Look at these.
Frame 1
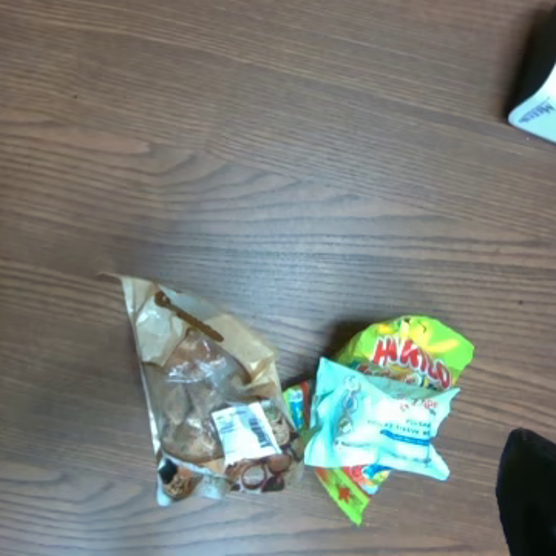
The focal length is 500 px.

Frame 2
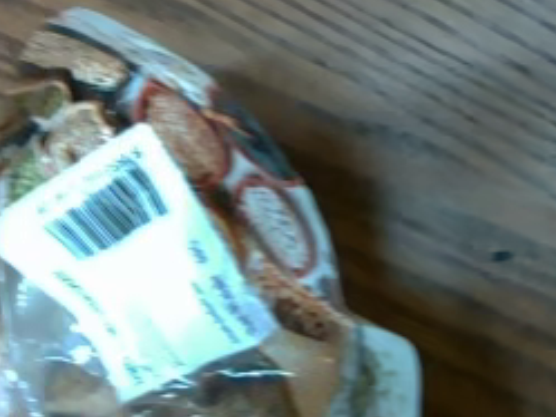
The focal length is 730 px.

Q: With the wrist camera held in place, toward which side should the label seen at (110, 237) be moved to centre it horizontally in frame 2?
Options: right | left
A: right
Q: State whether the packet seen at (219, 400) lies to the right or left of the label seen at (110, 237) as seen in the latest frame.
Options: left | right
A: right
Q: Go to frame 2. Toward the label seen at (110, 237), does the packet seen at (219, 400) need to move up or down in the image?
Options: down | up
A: up
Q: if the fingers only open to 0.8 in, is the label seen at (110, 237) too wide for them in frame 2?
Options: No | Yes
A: Yes
